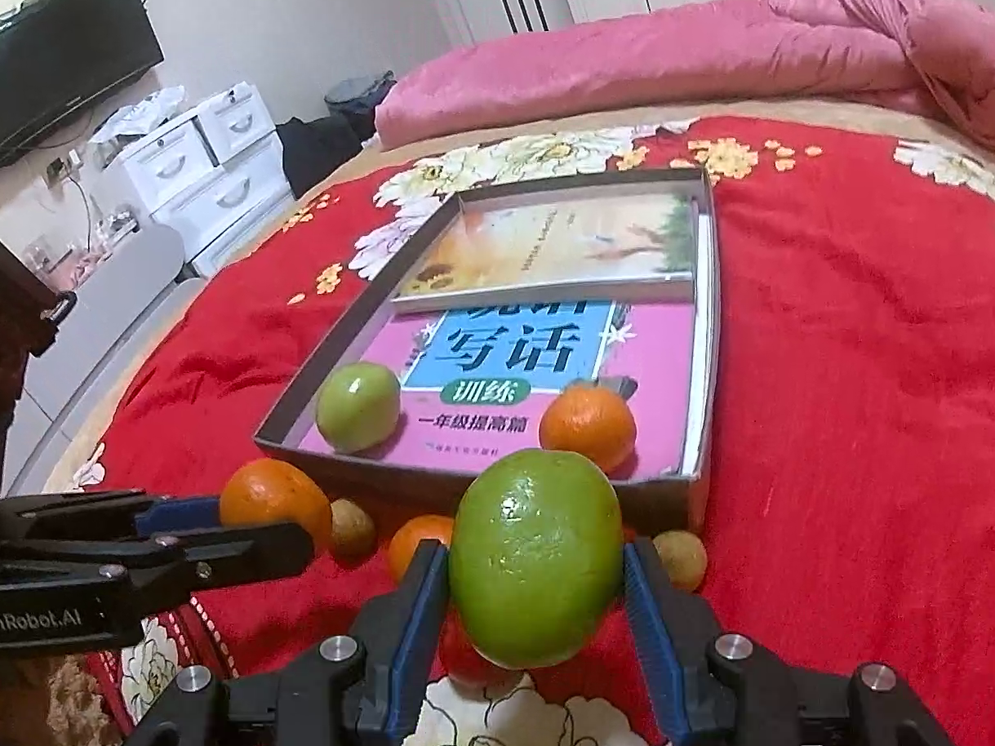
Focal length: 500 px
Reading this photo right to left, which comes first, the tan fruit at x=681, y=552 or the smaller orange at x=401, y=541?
the tan fruit
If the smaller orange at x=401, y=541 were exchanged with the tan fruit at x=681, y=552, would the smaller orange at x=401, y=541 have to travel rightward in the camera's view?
yes
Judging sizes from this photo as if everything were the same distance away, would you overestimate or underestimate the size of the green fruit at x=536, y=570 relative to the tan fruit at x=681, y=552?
overestimate
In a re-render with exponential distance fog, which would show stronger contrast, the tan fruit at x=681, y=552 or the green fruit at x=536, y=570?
the green fruit
